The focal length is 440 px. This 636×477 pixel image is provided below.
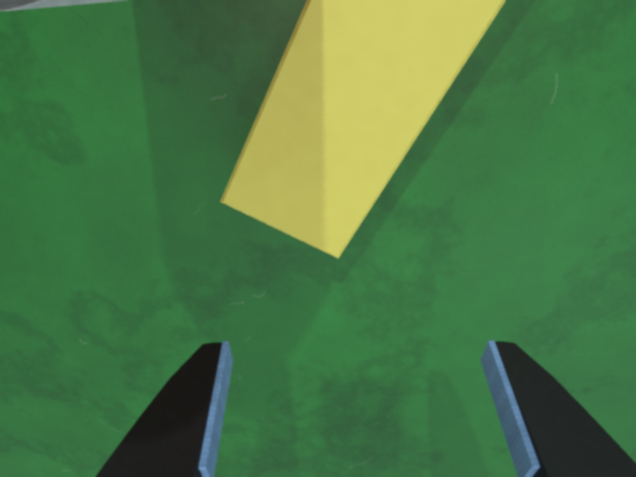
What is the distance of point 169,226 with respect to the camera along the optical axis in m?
0.194

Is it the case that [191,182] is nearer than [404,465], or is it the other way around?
[191,182]

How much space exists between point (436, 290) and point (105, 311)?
0.164 m

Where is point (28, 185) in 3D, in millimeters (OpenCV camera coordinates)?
(-125, -23, 190)

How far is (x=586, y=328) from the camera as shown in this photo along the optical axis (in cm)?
20.1

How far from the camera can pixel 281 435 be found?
0.261m

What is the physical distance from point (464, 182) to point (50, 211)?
17.8 centimetres

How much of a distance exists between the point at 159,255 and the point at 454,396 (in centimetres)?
16.5

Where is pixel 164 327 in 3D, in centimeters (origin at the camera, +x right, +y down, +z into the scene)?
(-7.9, 4.6, 22.6)

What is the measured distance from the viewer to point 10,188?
192 millimetres

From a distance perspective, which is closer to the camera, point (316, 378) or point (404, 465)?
point (316, 378)

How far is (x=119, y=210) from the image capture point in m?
0.192

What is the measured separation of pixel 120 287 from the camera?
0.215m

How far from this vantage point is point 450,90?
0.507 feet

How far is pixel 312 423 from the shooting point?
25.3cm

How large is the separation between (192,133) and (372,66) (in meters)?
0.080

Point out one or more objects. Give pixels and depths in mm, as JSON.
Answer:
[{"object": "block", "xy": [349, 109], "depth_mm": 131}]

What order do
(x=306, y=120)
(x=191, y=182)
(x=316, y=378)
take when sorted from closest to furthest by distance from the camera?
(x=306, y=120)
(x=191, y=182)
(x=316, y=378)
